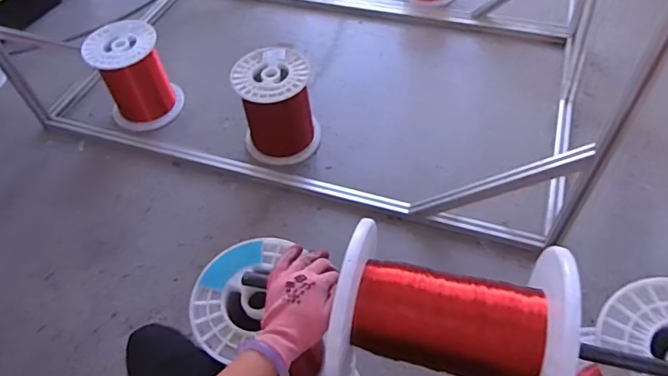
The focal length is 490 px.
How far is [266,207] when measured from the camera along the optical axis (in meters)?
1.200

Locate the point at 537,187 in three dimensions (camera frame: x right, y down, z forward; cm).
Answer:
(50.2, -0.1, 120.1)

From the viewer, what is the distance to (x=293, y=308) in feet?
1.809

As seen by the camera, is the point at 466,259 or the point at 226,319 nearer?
the point at 226,319

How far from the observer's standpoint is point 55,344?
1048 mm

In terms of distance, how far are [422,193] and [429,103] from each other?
35.5cm

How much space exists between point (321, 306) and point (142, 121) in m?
1.097

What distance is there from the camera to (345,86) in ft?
4.975

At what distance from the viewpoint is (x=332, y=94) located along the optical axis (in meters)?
1.490

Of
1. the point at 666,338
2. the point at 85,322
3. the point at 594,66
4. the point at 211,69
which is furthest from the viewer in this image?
the point at 211,69

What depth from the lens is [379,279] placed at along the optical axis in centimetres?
54.8

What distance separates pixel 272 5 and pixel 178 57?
405 mm

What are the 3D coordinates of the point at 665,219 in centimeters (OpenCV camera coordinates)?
(111.3, 10.6, 163.5)

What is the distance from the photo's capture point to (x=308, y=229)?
46.45 inches

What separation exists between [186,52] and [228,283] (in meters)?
1.176

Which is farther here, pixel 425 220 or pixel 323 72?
pixel 323 72

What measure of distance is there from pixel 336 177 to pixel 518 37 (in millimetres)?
784

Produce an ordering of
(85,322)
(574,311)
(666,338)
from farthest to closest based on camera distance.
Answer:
(85,322), (666,338), (574,311)

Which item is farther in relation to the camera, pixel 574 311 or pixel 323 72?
pixel 323 72

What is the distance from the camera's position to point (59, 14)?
5.653 ft

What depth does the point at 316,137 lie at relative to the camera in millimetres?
1362

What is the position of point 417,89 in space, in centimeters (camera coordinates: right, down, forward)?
(26.2, -30.7, 152.4)

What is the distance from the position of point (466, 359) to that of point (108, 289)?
88.7 centimetres
